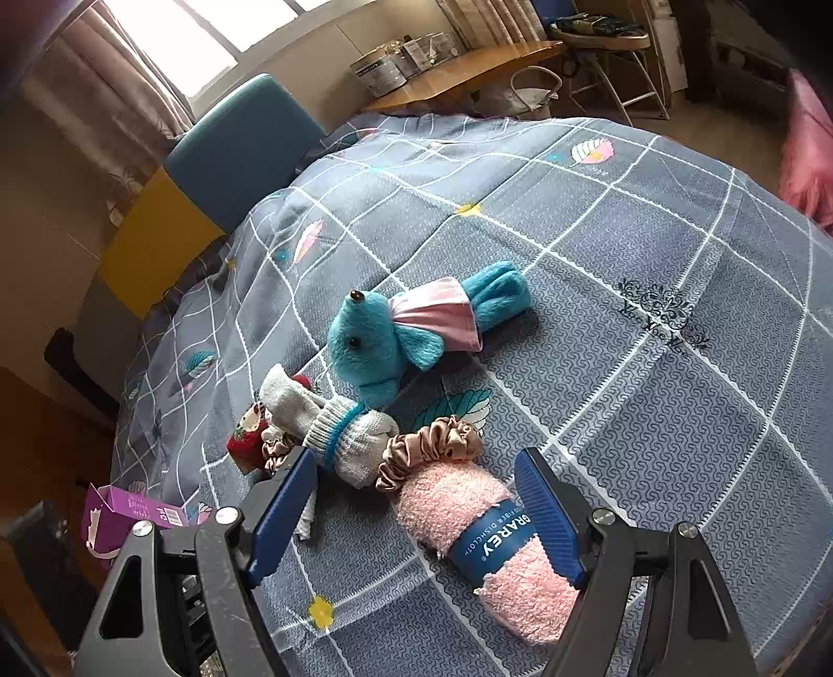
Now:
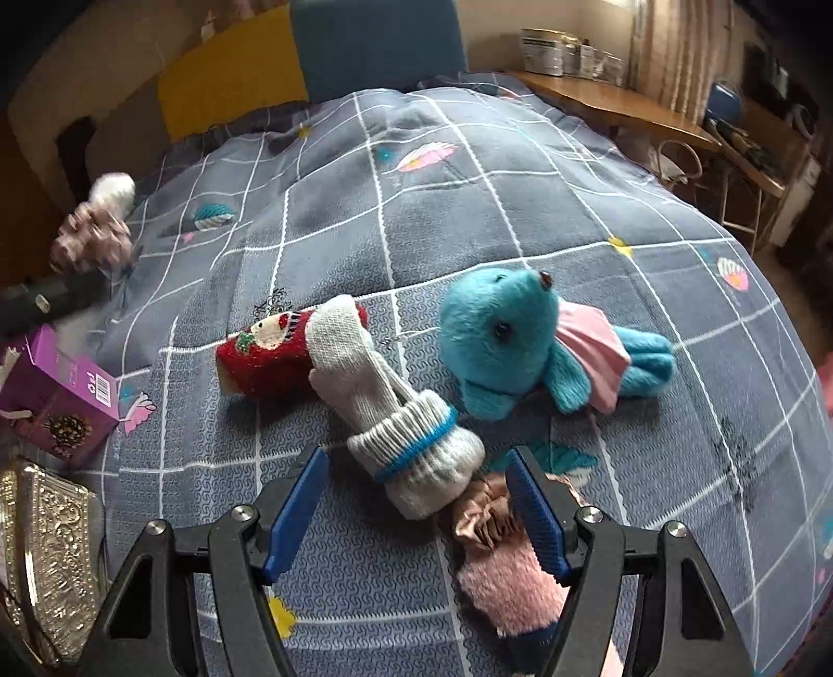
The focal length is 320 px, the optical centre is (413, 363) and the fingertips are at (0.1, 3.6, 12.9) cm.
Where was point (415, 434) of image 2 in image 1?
[334, 421]
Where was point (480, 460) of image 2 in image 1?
[389, 424]
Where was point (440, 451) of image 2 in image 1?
[354, 426]
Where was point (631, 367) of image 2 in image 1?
[481, 303]
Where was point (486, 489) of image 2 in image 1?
[389, 443]
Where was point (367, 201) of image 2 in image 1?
[285, 298]
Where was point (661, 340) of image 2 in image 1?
[499, 264]
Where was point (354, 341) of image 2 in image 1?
[284, 384]
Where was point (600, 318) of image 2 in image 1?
[445, 284]
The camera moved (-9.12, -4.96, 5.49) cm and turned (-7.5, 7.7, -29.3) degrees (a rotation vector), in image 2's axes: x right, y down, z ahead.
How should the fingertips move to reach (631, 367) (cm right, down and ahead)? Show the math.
In image 1: (481, 303)
Lens distortion: too large to triangulate
Estimated depth ≈ 16.1 cm
Right of the camera ≈ 13.2 cm
Down from the camera ≈ 0.3 cm
Offset = (right, down, depth) - fingertips = (13.2, 0.3, 16.1) - (0.1, 3.6, 12.9) = (13.1, -3.3, 3.2) cm
Would the fingertips close on that exact spot? no
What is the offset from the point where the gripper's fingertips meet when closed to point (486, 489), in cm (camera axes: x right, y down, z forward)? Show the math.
In image 1: (389, 443)
Lens distortion: small
Without the rotation = (389, 443) rotated by (7.5, -7.7, 29.3) degrees = (322, 370)
Disparity in x = 322 - 486 = -164 px
Pixels from centre = 322 - 413 = -91 px
Depth = (focal length × move right - pixels from centre × move ahead) / disparity = (320 × (-9.12) - (-91) × 5.49) / (-164) = (-2918.4 - (-499.59)) / (-164) = -2418.81 / (-164) = 14.7 cm
Right of the camera ≈ 3.6 cm
Down from the camera ≈ 6.3 cm
Offset = (right, down, depth) - fingertips = (3.6, 6.3, 14.7) - (0.1, 3.6, 12.9) = (3.5, 2.7, 1.8) cm
Would the fingertips close on that exact spot? no
